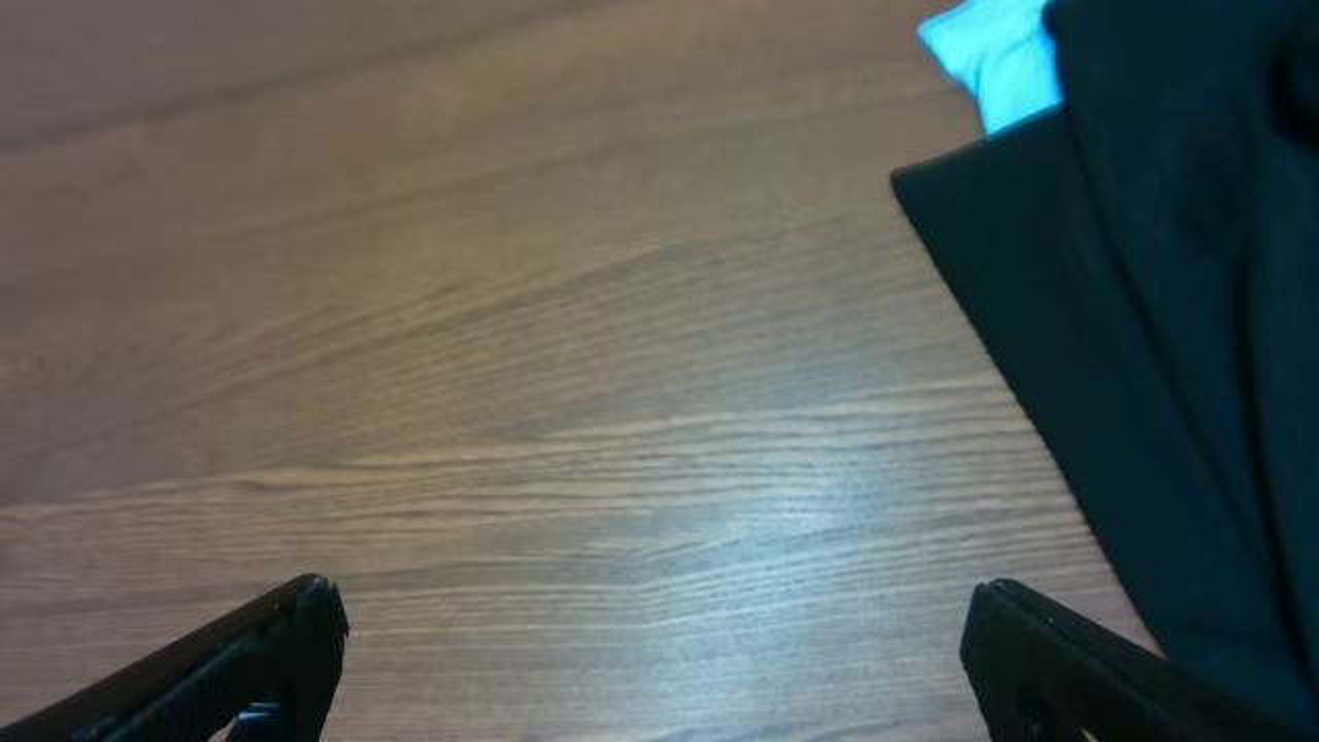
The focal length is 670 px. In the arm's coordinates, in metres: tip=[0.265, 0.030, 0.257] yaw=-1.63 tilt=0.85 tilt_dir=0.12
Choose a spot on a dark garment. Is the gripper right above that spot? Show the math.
Dark garment: pixel (1115, 223)
Where the gripper would land: (762, 643)
Offset right in the image ≈ 0.204 m
Offset up in the image ≈ 0.210 m
Image right, in the arm's axes = (cos(yaw), sin(yaw)) = (cos(-1.63), sin(-1.63)) = (-0.059, -0.998)
Image up, in the arm's axes = (-sin(yaw), cos(yaw)) = (0.998, -0.059)
Move = offset right × image right + offset up × image up = 0.204 × (-0.059, -0.998) + 0.210 × (0.998, -0.059) = (0.198, -0.216) m
Goal = tip + move = (0.265, 0.030) + (0.198, -0.216) = (0.463, -0.186) m
Distance to move = √(0.198² + (-0.216)²) = 0.293 m
Lined up (within 0.02 m)? 0.293 ≥ 0.02, so no
